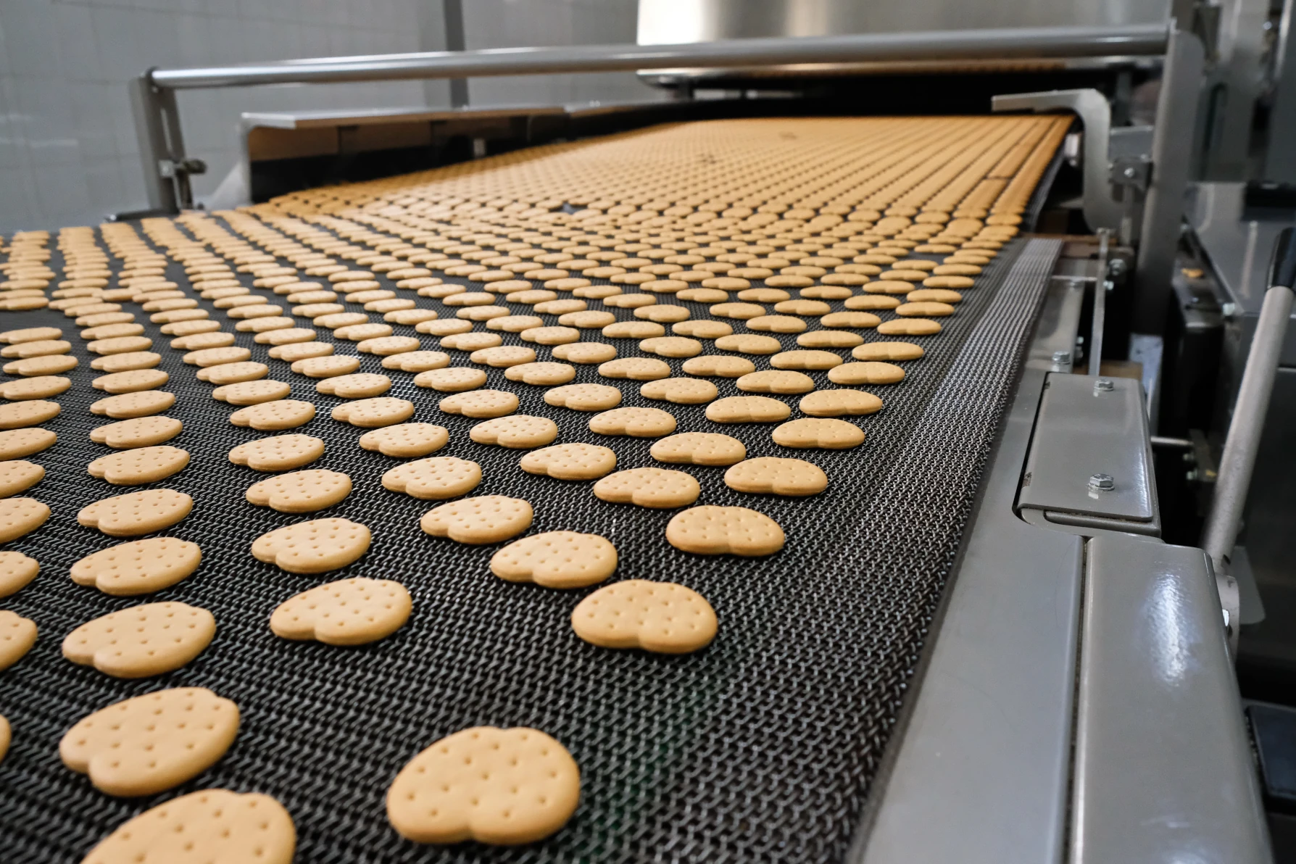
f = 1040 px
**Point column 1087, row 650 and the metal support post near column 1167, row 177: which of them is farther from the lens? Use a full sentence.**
Between point column 1087, row 650 and the metal support post near column 1167, row 177, the greater distance from the camera belongs to the metal support post near column 1167, row 177.

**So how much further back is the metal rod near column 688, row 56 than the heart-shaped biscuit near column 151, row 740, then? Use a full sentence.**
The distance from the camera to the metal rod near column 688, row 56 minus the distance to the heart-shaped biscuit near column 151, row 740 comes out to 928 millimeters.

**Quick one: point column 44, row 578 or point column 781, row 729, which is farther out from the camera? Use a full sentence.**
Of the pair point column 781, row 729 and point column 44, row 578, the one farther out is point column 44, row 578.

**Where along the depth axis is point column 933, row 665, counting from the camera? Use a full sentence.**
The picture puts point column 933, row 665 at a depth of 427 millimeters.

